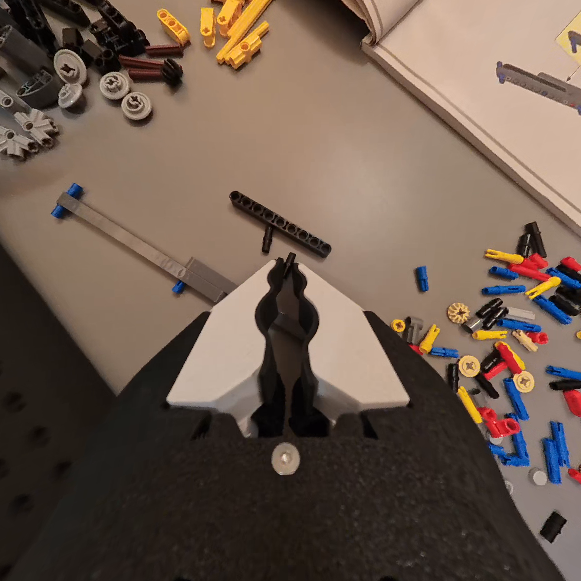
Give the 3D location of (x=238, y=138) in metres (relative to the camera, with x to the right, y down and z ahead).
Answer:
(-0.035, -0.101, 0.162)

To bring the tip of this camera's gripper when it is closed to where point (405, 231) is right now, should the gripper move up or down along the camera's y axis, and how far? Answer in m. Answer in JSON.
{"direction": "up", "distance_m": 0.023}

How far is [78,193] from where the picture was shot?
0.504 ft

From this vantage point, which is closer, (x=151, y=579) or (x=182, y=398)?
(x=151, y=579)

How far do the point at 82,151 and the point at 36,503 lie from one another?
0.199 metres

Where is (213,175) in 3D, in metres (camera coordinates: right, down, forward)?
(-0.051, -0.075, 0.159)

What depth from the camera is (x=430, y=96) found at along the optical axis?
0.533 ft

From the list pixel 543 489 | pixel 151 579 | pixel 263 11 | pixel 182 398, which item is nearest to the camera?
pixel 151 579

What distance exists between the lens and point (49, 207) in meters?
0.154

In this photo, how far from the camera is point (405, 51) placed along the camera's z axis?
0.542 ft

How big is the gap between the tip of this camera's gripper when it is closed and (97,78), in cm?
18.0

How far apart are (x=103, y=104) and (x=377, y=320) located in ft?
0.716

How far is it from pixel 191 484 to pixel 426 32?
269 millimetres

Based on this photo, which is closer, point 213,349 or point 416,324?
point 213,349

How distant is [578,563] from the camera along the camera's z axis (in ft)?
0.460

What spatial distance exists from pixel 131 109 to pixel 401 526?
0.226m

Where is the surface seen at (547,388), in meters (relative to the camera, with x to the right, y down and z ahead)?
(0.158, 0.061, 0.150)

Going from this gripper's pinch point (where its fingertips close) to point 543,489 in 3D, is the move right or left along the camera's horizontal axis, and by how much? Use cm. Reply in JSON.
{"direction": "right", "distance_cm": 15.0}

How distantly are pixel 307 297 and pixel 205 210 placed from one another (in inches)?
3.88

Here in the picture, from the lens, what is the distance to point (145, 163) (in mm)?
159

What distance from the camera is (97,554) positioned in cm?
3.8

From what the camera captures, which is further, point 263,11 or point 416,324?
point 263,11

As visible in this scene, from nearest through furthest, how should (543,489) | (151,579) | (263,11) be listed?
(151,579) → (543,489) → (263,11)

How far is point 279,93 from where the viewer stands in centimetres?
16.6

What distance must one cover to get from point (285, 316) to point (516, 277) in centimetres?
14.6

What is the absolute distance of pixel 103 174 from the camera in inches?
6.19

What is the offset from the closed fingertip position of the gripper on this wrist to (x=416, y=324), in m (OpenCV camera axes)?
(0.077, 0.036, -0.005)
